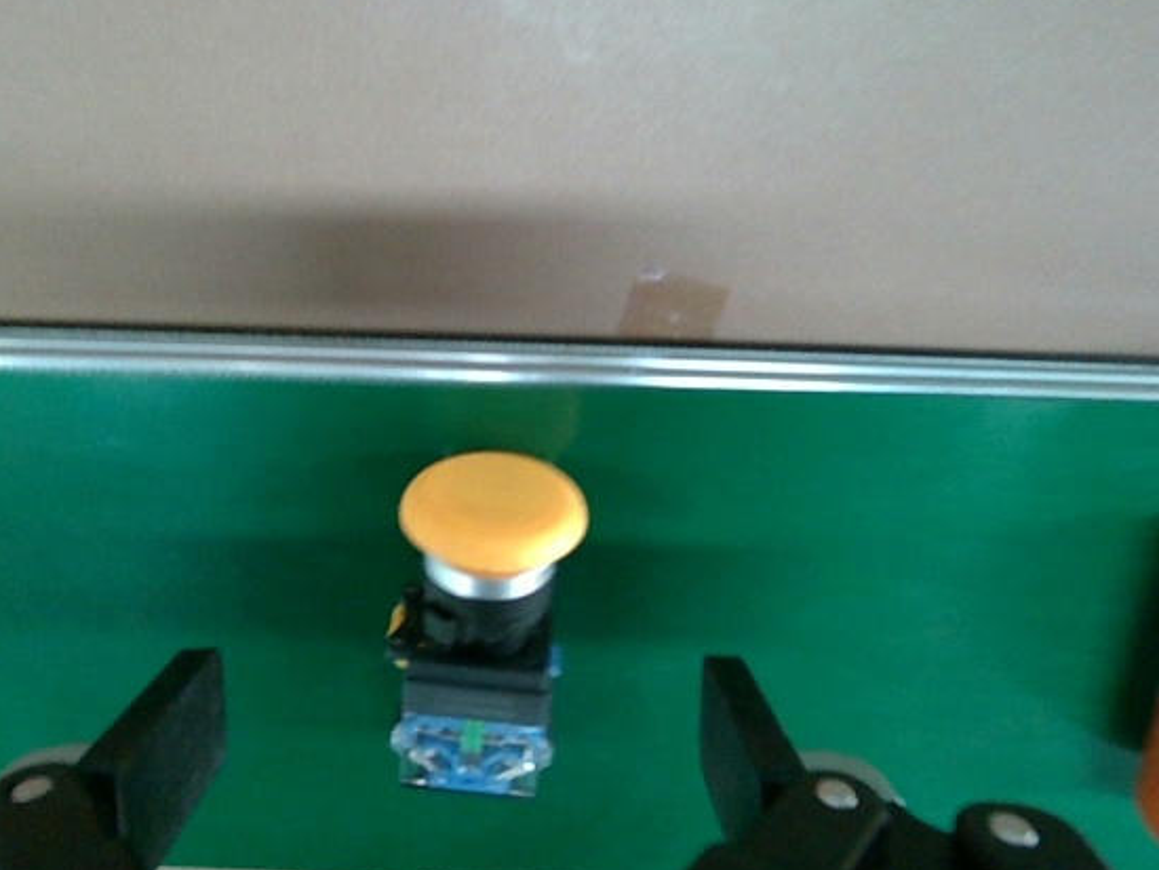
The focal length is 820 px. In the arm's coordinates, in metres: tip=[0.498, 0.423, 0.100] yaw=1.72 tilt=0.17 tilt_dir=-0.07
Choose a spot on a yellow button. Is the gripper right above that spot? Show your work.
Yellow button: at (492, 620)
Where the gripper would land: (479, 611)
Offset right in the picture ≈ 0.003 m
Offset up in the picture ≈ -0.002 m
Picture right, in the arm's axes = (cos(yaw), sin(yaw)) = (cos(1.72), sin(1.72)) = (-0.149, 0.989)
Picture up, in the arm's axes = (-sin(yaw), cos(yaw)) = (-0.989, -0.149)
Move = offset right · picture right + offset up · picture up = 0.003 · (-0.149, 0.989) + (-0.002) · (-0.989, -0.149) = (0.002, 0.003) m
New position = tip + move = (0.498, 0.423) + (0.002, 0.003) = (0.500, 0.426) m
Length of the move = √(0.002² + 0.003²) = 0.004 m
Lined up (within 0.02 m)? 0.004 < 0.02, so yes
